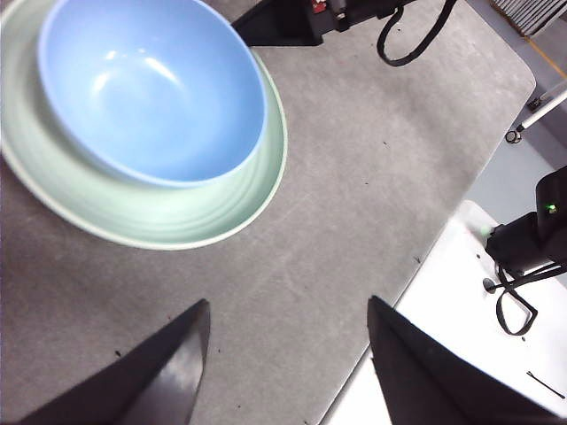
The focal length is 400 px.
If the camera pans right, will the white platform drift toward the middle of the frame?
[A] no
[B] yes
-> B
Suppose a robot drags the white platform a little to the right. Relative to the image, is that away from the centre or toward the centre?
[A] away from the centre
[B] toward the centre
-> A
